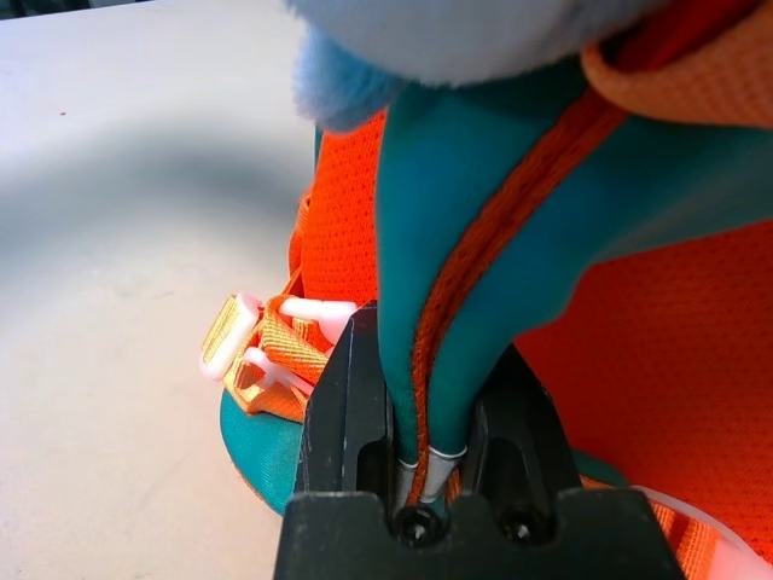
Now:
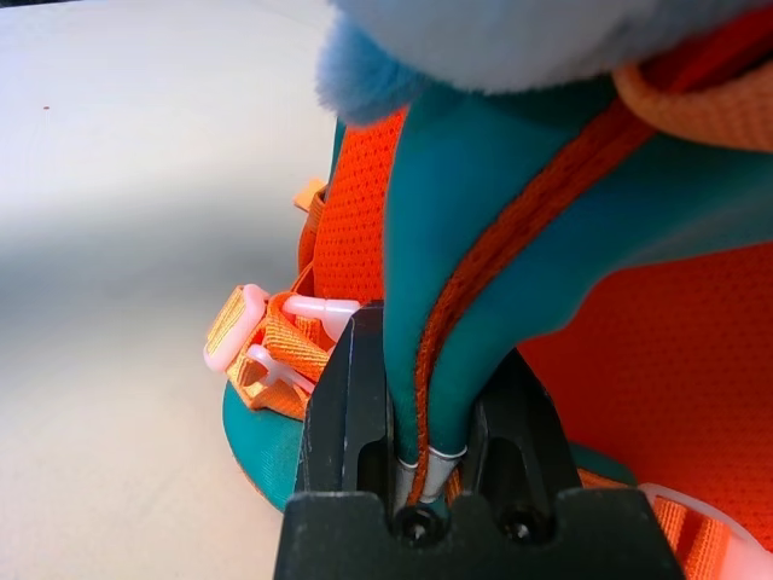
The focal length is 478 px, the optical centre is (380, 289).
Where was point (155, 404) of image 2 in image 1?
[154, 407]
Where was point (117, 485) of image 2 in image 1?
[117, 488]
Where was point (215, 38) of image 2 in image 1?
[216, 42]
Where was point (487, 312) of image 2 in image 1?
moved
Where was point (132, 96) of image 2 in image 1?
[133, 101]
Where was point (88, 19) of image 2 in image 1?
[91, 27]
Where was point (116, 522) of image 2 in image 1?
[115, 525]
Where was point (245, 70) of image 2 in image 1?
[246, 73]
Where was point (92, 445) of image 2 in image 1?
[92, 448]
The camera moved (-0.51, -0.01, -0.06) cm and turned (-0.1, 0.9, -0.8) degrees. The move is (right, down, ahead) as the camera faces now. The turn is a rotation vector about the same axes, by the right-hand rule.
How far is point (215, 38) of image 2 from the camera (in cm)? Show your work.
In image 1: (216, 42)
Lens distortion: small
Without the rotation = (216, 42) rotated by (0.1, -0.9, 0.8) degrees = (211, 37)
Disparity in x = 211 - 215 = -4 px, too small to triangulate
Estimated depth ~ 60.0 cm
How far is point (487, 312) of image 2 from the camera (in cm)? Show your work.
In image 1: it moved, so can't triangulate
Estimated depth ~ 7.2 cm
